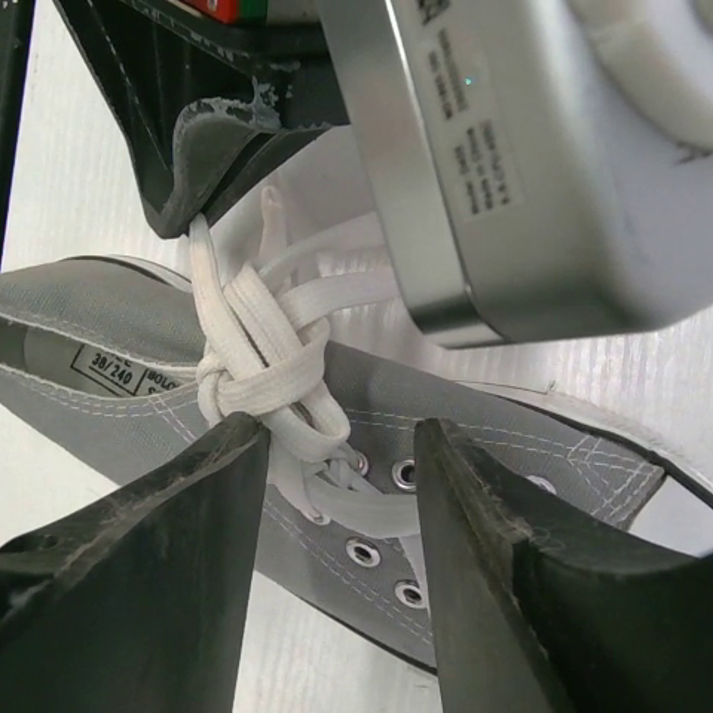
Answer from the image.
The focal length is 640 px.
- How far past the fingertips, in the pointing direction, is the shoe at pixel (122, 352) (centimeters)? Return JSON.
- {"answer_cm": 3.0}
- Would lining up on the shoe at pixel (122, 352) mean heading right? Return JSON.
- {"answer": false}
